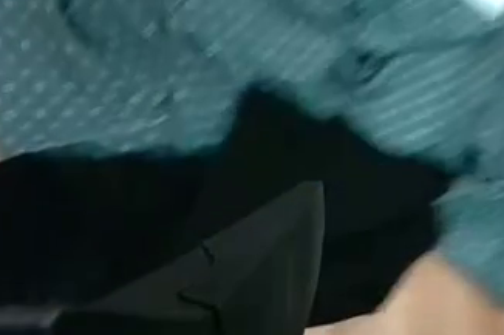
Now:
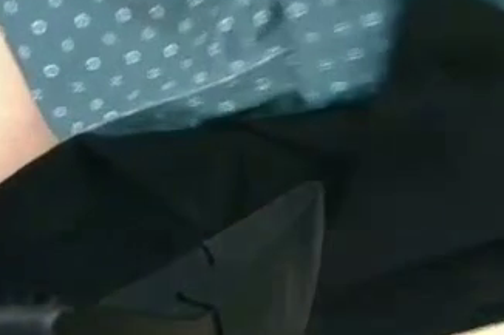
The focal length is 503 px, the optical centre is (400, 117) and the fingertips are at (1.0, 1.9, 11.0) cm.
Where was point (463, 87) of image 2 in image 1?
[272, 151]
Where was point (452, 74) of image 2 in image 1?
[266, 143]
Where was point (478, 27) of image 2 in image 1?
[283, 118]
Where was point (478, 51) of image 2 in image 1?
[282, 132]
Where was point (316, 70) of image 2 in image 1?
[186, 131]
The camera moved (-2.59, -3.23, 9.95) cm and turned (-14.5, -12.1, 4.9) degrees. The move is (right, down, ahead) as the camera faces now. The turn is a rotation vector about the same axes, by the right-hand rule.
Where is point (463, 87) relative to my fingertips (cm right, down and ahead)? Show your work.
Match in image 1: (272, 151)
Lens distortion: small
Corrected for the turn = (272, 151) rotated by (14.5, 12.1, -4.9) degrees = (378, 29)
Parallax in x = 378 − 463 = -85 px
Pixels from centre = 378 − 400 = -22 px
Depth = (focal length × move right − pixels from centre × move ahead) ÷ parallax = (503 × (-2.59) − (-22) × 9.95) ÷ (-85) = (-1302.77 − (-218.9)) ÷ (-85) = -1083.87 ÷ (-85) = 12.8 cm
Right of the camera = (x − centre x) × depth ÷ focal length = (463 − 400) × 12.8 ÷ 503 = 1.6 cm
Down from the camera = (y − centre y) × depth ÷ focal length = (87 − 117) × 12.8 ÷ 503 = -0.8 cm
From the fingertips = (right, down, depth) − fingertips = (1.6, -0.8, 12.8) − (1.0, 1.9, 11.0) = (0.6, -2.7, 1.8) cm
Would closing now pinch that exact spot? no
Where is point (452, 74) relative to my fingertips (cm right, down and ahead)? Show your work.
Match in image 1: (266, 143)
Lens distortion: small
Corrected for the turn = (266, 143) rotated by (14.5, 12.1, -4.9) degrees = (372, 22)
Parallax in x = 372 − 452 = -80 px
Pixels from centre = 372 − 400 = -28 px
Depth = (focal length × move right − pixels from centre × move ahead) ÷ parallax = (503 × (-2.59) − (-28) × 9.95) ÷ (-80) = (-1302.77 − (-278.6)) ÷ (-80) = -1024.17 ÷ (-80) = 12.8 cm
Right of the camera = (x − centre x) × depth ÷ focal length = (452 − 400) × 12.8 ÷ 503 = 1.3 cm
Down from the camera = (y − centre y) × depth ÷ focal length = (74 − 117) × 12.8 ÷ 503 = -1.1 cm
From the fingertips = (right, down, depth) − fingertips = (1.3, -1.1, 12.8) − (1.0, 1.9, 11.0) = (0.3, -3.0, 1.8) cm
Would closing now pinch that exact spot? no
